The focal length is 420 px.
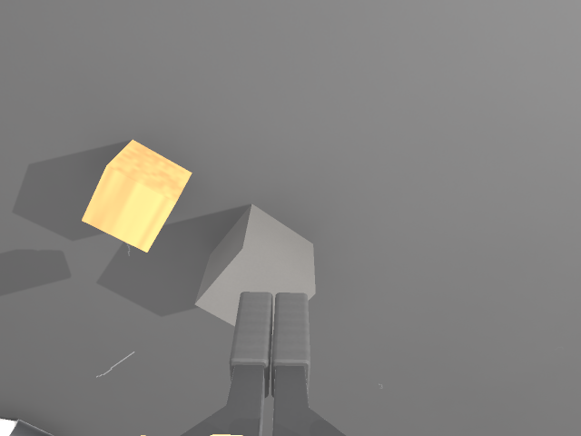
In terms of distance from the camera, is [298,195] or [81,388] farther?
[81,388]

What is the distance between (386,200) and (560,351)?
0.406ft

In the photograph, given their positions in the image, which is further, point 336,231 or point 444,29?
point 336,231

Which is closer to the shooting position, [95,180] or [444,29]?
[444,29]

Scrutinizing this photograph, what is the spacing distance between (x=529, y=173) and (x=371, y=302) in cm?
8.2

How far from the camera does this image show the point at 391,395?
0.220m

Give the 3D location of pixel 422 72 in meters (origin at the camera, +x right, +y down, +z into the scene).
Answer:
(0.043, -0.048, 0.138)

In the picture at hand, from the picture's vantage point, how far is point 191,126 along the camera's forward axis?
0.488 feet

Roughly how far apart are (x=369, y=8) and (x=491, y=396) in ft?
0.653

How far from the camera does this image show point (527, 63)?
0.136 m

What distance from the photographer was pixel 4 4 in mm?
130

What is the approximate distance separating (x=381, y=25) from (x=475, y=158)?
0.059m

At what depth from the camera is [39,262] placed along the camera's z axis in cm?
18.0

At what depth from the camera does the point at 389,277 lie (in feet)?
0.594

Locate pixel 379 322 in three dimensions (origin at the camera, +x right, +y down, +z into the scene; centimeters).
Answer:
(4.1, 4.9, 19.4)

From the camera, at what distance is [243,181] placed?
0.159m

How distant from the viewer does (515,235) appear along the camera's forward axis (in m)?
0.169
